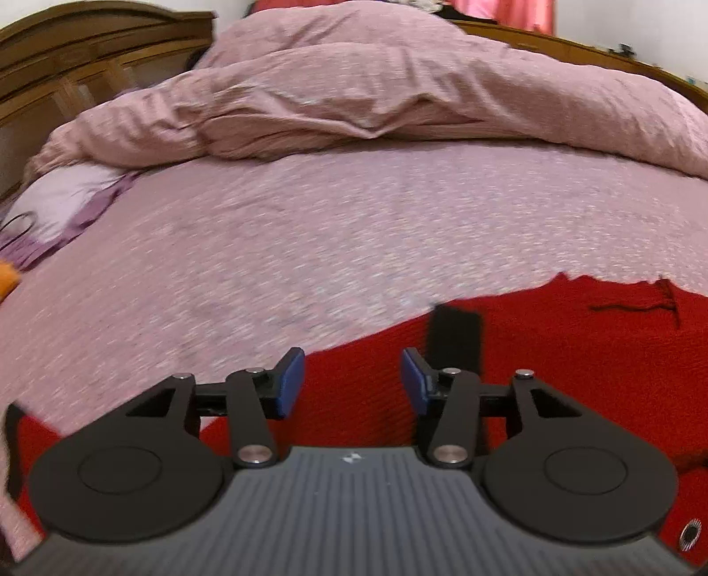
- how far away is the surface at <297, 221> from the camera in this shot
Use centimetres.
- 38.5 centimetres
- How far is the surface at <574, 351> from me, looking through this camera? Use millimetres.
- 200 millimetres
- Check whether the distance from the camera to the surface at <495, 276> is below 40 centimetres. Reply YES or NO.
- YES
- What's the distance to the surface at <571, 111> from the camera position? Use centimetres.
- 47.6 centimetres
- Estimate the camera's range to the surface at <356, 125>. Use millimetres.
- 541 millimetres
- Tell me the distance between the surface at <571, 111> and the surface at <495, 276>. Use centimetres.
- 46.6 centimetres
